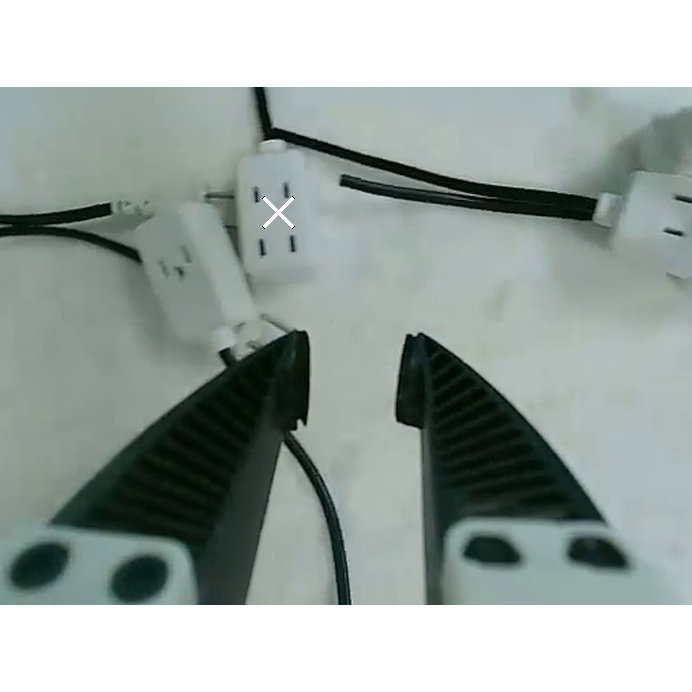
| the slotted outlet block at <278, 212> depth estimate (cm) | 23 |
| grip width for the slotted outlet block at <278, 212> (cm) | 3 |
